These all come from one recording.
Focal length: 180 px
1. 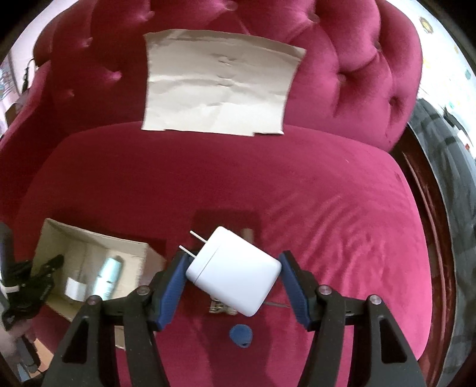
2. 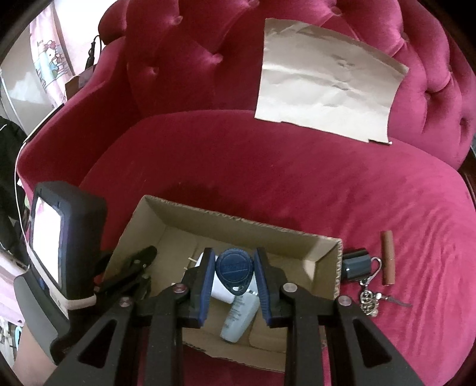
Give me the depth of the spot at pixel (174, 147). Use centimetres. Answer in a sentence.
The spot at pixel (174, 147) sits 34.6 cm from the camera.

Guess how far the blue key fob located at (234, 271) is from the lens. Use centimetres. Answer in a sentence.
Along the camera's viewing axis, the blue key fob located at (234, 271) is 11.5 cm out.

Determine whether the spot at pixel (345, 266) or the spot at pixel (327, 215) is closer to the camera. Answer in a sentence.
In this photo, of the spot at pixel (345, 266) and the spot at pixel (327, 215), the one closer to the camera is the spot at pixel (345, 266).

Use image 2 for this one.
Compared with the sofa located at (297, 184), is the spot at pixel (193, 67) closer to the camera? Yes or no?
No

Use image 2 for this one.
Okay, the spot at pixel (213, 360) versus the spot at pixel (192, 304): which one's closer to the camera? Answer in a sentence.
Of the spot at pixel (213, 360) and the spot at pixel (192, 304), the lower depth value goes to the spot at pixel (192, 304).

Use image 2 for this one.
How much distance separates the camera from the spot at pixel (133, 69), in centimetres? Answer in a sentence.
The distance between the camera and the spot at pixel (133, 69) comes out to 36.8 cm.

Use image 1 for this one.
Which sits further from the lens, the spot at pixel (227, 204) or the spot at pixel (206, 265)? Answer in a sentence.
Of the two, the spot at pixel (206, 265) and the spot at pixel (227, 204), the farther is the spot at pixel (227, 204).

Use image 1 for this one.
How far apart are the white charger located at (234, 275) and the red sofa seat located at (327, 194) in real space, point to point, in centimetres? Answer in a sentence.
Going straight from the white charger located at (234, 275) to the red sofa seat located at (327, 194) covers 25.8 cm.

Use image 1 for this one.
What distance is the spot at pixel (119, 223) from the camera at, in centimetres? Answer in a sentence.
Looking through the camera, the spot at pixel (119, 223) is about 25.2 cm away.

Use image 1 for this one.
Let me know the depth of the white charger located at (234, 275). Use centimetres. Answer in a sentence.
The camera depth at the white charger located at (234, 275) is 10.5 cm.

